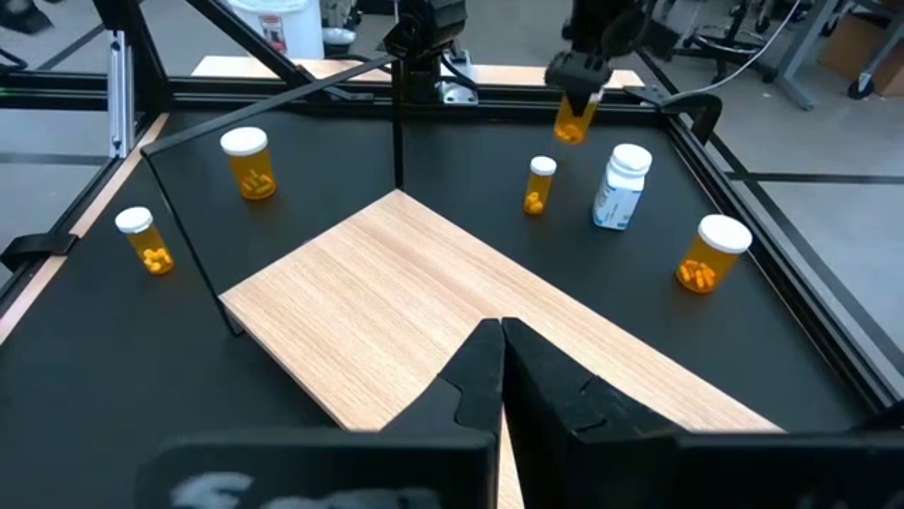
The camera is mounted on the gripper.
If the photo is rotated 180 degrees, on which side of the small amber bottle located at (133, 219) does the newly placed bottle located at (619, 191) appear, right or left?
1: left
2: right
1: left
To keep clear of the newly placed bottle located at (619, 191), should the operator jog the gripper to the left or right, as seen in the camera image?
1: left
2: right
1: left
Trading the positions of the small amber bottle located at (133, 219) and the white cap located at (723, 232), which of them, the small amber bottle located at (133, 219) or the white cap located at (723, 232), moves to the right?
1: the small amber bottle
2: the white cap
1: the small amber bottle
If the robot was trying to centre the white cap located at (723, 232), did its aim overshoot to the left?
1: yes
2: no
1: yes
